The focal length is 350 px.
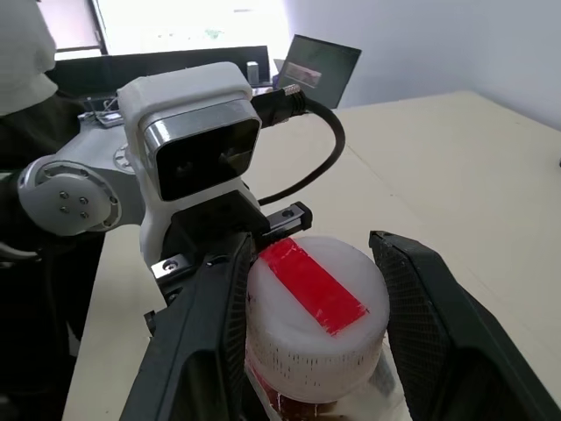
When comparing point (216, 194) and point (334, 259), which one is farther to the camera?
point (216, 194)

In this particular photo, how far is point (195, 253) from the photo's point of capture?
15.0cm

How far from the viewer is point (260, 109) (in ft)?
0.47

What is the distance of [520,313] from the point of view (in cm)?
31.6

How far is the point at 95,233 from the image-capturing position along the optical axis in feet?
0.80

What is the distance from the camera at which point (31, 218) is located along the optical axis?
0.716 ft

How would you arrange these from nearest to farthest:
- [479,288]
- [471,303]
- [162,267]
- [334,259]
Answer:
[471,303]
[334,259]
[162,267]
[479,288]

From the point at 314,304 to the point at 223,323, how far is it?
0.089 feet

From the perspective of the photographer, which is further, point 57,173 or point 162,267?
point 57,173

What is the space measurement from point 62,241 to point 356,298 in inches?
9.08

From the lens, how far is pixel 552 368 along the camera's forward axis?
0.901 ft

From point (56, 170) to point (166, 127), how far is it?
134 millimetres

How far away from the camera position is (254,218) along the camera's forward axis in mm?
163

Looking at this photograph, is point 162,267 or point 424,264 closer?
point 424,264

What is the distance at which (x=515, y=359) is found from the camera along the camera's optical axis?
6.0 cm

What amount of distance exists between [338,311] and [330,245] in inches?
0.85

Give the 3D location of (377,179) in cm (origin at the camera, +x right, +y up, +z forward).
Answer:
(15.0, 4.8, 50.8)

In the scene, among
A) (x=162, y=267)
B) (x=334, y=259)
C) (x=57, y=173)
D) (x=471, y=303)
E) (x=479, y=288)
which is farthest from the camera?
(x=479, y=288)

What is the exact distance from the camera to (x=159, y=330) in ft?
0.21

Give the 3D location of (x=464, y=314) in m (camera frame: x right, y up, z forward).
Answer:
(0.035, -0.019, 0.063)

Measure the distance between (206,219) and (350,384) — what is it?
0.10 m

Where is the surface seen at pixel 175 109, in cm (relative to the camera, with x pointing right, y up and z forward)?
(-3.3, 3.5, 11.5)
